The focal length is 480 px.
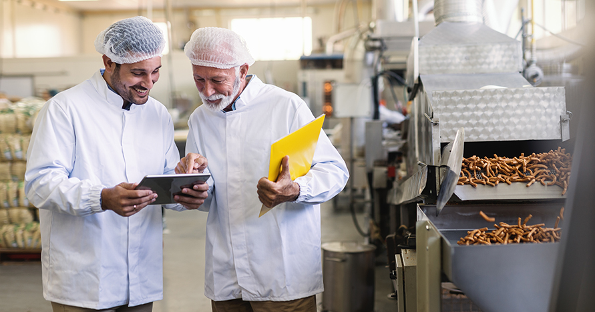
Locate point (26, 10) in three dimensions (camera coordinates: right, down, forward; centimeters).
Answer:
(-659, -354, 1153)

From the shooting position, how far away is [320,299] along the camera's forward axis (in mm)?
3776

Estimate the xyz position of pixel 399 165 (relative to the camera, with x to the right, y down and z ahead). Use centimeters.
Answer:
(81, 8, 375)

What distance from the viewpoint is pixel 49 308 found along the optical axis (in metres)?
3.60

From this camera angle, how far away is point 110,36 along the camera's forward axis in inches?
64.6

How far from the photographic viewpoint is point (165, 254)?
504cm

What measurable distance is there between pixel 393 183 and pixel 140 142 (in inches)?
89.1

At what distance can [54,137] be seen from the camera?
1.54m

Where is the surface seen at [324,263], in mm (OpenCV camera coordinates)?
(181, 725, 3212)

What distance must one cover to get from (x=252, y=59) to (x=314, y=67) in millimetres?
7269

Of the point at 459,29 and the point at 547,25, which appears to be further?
the point at 547,25

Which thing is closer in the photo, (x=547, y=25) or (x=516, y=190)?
(x=516, y=190)

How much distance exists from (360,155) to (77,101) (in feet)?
12.5

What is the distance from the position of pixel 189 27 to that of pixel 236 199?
37.4 ft

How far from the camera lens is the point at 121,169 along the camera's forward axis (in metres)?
1.66

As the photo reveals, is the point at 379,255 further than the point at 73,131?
Yes

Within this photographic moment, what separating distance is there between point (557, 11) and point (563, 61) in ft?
5.51

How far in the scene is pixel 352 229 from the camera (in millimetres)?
5869

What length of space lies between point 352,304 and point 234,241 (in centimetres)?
170

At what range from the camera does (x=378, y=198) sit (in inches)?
170

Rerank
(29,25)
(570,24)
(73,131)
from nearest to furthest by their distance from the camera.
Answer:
(73,131)
(570,24)
(29,25)

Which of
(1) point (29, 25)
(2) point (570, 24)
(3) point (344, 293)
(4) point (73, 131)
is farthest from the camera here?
(1) point (29, 25)

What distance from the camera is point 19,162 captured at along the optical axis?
4.46 m
